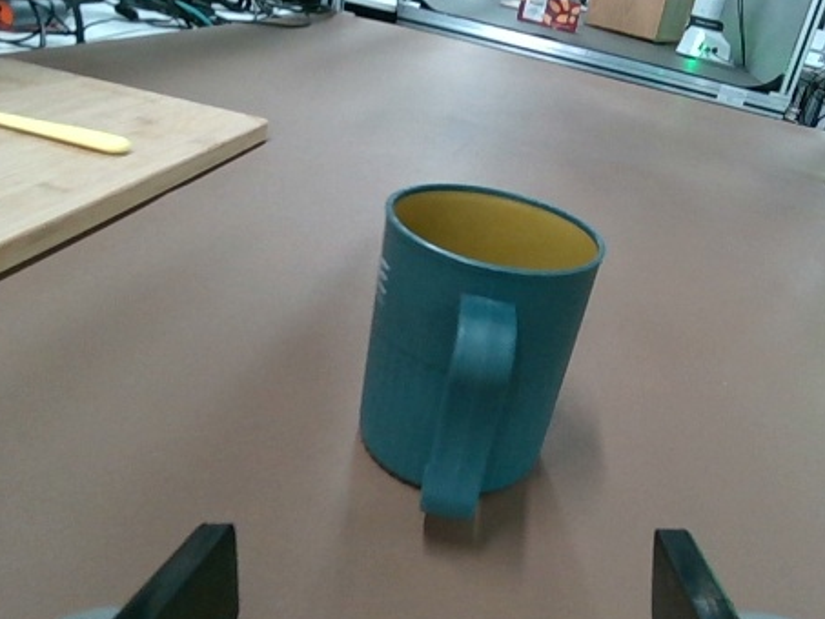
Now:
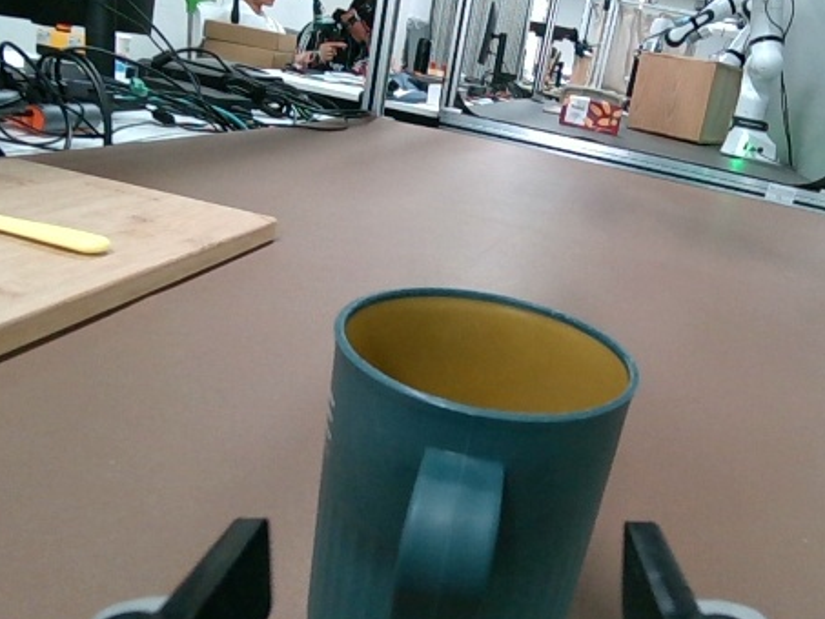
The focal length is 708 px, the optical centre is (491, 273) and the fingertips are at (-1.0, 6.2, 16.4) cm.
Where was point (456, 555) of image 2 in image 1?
[491, 361]
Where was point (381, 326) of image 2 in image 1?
[417, 212]
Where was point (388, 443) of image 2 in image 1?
[433, 291]
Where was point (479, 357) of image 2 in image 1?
[489, 235]
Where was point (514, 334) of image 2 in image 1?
[512, 219]
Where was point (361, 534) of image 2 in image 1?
[411, 357]
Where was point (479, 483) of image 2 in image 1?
[501, 316]
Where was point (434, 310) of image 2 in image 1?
[453, 201]
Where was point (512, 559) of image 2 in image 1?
[519, 371]
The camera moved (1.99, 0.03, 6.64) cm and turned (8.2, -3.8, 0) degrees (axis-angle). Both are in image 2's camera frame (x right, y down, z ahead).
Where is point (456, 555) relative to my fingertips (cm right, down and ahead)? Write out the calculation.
Match in image 1: (491, 361)
Lens distortion: small
Corrected for the turn = (491, 361) rotated by (-8.2, 3.8, 0) degrees = (539, 467)
Parallax in y = 467 − 555 = -88 px
Pixels from centre = 467 − 273 = 194 px
Depth = (focal length × move down − pixels from centre × move ahead) / parallax = (708 × 0.03 − 194 × 6.64) / (-88) = (21.24 − 1288.16) / (-88) = -1266.92 / (-88) = 14.4 cm
Right of the camera = (x − centre x) × depth / focal length = (456 − 491) × 14.4 / 708 = -0.7 cm
Down from the camera = (y − centre y) × depth / focal length = (555 − 273) × 14.4 / 708 = 5.7 cm
From the fingertips = (right, down, depth) − fingertips = (-0.7, 5.7, 14.4) − (-1.0, 6.2, 16.4) = (0.3, -0.5, -2.0) cm
Between the fingers? yes
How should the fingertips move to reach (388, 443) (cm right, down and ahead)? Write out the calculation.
Match in image 1: (433, 291)
Lens distortion: small
Corrected for the turn = (433, 291) rotated by (-8.2, 3.8, 0) degrees = (480, 393)
Parallax in x = 480 − 388 = 92 px
Pixels from centre = 480 − 491 = -11 px
Depth = (focal length × move right − pixels from centre × move ahead) / parallax = (708 × 1.99 − (-11) × 6.64) / 92 = (1408.92 − (-73.04)) / 92 = 1481.96 / 92 = 16.1 cm
Right of the camera = (x − centre x) × depth / focal length = (388 − 491) × 16.1 / 708 = -2.3 cm
Down from the camera = (y − centre y) × depth / focal length = (443 − 273) × 16.1 / 708 = 3.9 cm
From the fingertips = (right, down, depth) − fingertips = (-2.3, 3.9, 16.1) − (-1.0, 6.2, 16.4) = (-1.3, -2.3, -0.3) cm
Between the fingers? no
